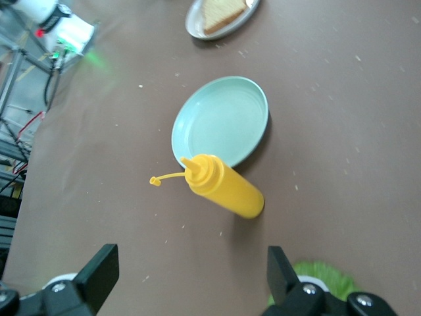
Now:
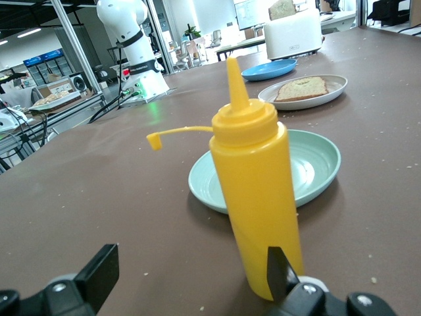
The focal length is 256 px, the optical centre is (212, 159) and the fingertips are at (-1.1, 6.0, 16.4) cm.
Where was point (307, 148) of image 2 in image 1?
[244, 90]
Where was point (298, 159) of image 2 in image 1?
[241, 103]
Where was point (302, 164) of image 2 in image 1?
[245, 107]
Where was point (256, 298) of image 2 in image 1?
[245, 220]
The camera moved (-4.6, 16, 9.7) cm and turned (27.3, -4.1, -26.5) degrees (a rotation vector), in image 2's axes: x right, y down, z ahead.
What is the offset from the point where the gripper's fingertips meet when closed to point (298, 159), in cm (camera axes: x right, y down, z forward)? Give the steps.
In image 1: (241, 103)
Lens distortion: small
With the camera's turn undone = (241, 103) rotated by (-27.3, 4.1, 26.5) degrees = (254, 247)
Shift in y = 247 - 159 = 88 px
Pixels from centre = 247 - 159 = 88 px
Depth = (focal length * move down - pixels from centre * move ahead) / shift = (256 * 16 - 88 * 9.7) / 88 = (4096 - 853.6) / 88 = 3242.4 / 88 = 36.8 cm
Right of the camera ≈ 12.6 cm
Down from the camera ≈ 0.1 cm
From the fingertips = (right, down, depth) - fingertips = (12.6, 0.1, 36.8) - (-1.1, 6.0, 16.4) = (13.7, -5.9, 20.4) cm
Would closing now pinch that exact spot? no
